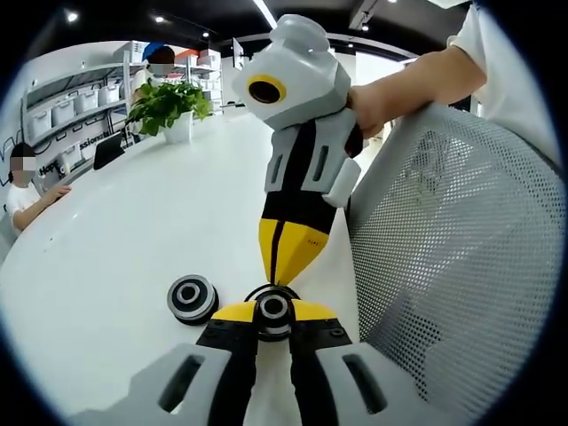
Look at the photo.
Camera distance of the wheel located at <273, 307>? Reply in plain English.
Depth: 0.120 m.
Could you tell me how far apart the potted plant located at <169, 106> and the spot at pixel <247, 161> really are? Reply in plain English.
It's about 0.496 m.
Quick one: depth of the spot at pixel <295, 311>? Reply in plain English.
The spot at pixel <295, 311> sits about 0.097 m away.
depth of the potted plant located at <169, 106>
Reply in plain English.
Somewhere near 0.553 m.
